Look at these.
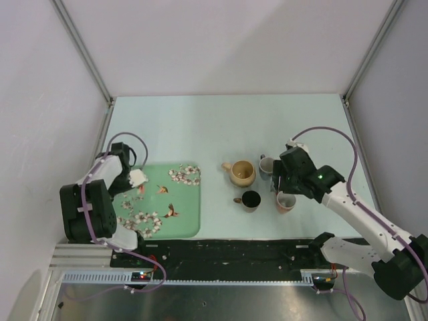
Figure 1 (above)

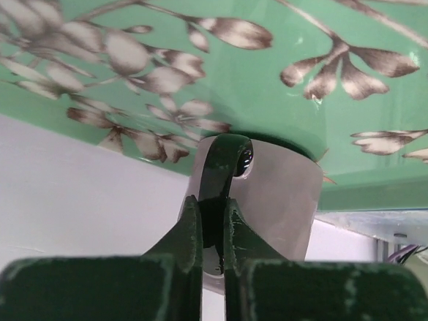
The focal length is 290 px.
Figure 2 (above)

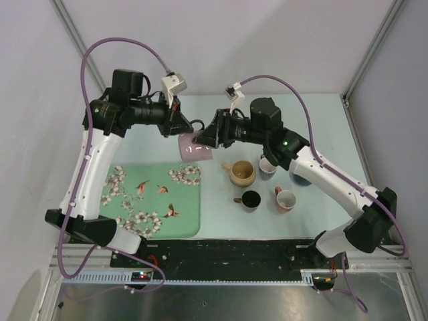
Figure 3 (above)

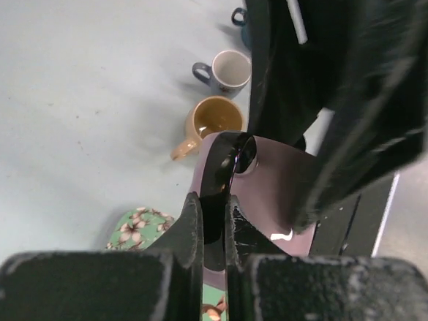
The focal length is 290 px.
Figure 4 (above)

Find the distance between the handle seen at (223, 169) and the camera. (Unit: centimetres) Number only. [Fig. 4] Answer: 13.4
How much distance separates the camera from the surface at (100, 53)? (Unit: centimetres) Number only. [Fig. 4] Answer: 53.6
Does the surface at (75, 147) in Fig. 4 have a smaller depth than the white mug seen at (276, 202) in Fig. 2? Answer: No.
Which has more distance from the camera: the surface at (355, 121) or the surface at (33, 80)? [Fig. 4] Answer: surface at (33, 80)
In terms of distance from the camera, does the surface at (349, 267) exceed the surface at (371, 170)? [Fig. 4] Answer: No.
